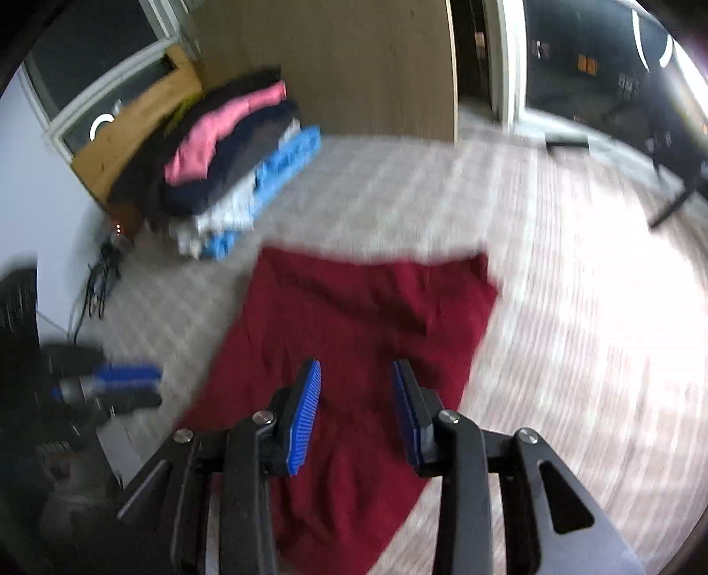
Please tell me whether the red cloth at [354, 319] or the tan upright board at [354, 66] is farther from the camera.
The tan upright board
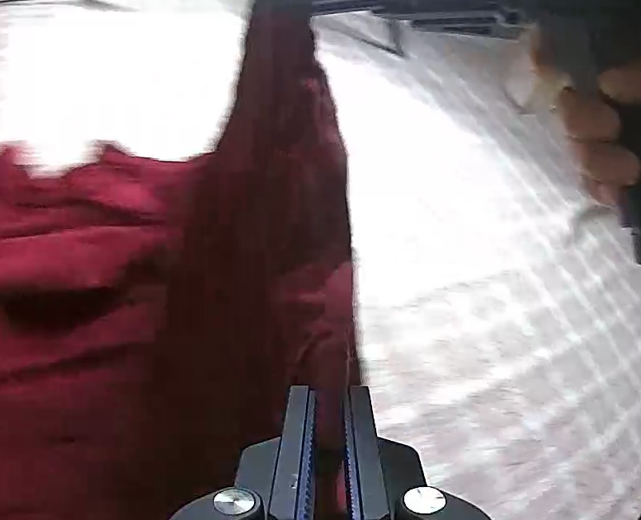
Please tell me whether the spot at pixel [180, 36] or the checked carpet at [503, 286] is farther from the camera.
The spot at pixel [180, 36]
